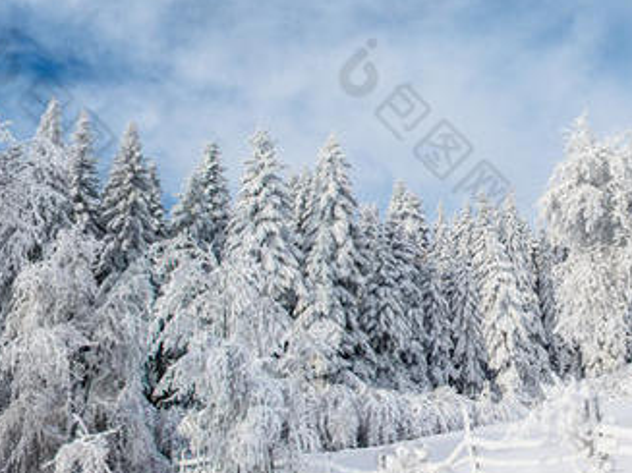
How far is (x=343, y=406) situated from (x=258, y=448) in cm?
966

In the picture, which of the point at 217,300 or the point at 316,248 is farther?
the point at 316,248

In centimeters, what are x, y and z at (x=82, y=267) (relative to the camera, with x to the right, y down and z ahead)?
(-748, 97, 2092)

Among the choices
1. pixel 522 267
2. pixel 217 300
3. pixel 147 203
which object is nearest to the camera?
pixel 217 300

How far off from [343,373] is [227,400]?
1305cm

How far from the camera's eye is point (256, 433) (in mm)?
15663

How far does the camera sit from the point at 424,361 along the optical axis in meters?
36.0

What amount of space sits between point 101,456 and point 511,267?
3102cm

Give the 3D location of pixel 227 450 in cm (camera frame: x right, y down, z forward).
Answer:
(-222, 537, 1641)

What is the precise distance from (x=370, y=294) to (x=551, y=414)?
25654 mm

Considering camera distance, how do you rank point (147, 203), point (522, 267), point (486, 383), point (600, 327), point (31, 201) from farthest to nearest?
1. point (522, 267)
2. point (486, 383)
3. point (147, 203)
4. point (600, 327)
5. point (31, 201)

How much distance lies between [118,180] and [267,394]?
16131 millimetres

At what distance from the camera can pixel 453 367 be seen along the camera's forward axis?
39918mm

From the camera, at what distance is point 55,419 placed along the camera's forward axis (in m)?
19.6

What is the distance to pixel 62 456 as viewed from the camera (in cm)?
1539

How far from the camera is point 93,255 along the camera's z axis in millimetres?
21262

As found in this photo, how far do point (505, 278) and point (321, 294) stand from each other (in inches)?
576

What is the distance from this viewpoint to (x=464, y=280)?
43.0m

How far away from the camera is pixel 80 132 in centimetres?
2973

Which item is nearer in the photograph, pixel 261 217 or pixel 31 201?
pixel 31 201

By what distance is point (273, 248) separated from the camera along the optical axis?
96.1 feet

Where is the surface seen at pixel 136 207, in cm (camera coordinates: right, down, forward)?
(-765, -124, 2826)

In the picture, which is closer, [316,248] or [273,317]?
[273,317]
